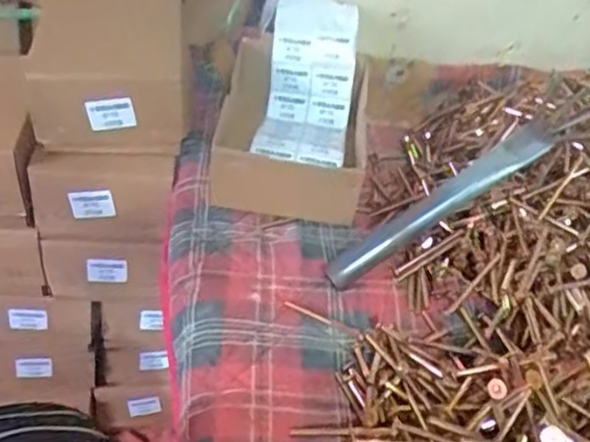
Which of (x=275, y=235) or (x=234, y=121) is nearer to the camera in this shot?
(x=275, y=235)

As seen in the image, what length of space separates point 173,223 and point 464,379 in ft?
0.985

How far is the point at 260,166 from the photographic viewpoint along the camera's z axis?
0.575 meters

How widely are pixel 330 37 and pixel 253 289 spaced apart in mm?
303

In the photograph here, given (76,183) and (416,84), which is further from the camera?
(416,84)

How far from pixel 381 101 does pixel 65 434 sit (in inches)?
21.67

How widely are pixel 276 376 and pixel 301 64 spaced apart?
362 millimetres

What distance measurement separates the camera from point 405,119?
79.5 cm

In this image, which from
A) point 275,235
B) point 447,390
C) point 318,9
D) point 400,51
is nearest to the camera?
point 447,390

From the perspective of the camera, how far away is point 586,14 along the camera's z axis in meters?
0.784

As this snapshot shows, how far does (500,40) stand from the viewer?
79.0 centimetres

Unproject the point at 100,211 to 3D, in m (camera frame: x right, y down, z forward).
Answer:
(-0.185, -0.009, 0.638)

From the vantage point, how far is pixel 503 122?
630 millimetres

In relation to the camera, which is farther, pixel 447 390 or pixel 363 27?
pixel 363 27

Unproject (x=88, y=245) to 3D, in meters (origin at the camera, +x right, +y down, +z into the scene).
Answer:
(-0.206, 0.025, 0.667)

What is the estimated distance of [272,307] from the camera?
1.733 ft

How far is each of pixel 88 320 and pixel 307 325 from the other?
333mm

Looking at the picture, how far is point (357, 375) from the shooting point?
480mm

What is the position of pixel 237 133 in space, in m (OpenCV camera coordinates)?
(-0.061, -0.094, 0.706)

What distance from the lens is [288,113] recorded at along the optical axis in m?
0.709

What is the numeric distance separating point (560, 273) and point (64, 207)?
455mm

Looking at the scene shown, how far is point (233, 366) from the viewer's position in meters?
0.475

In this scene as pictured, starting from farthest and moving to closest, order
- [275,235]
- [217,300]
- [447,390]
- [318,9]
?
1. [318,9]
2. [275,235]
3. [217,300]
4. [447,390]
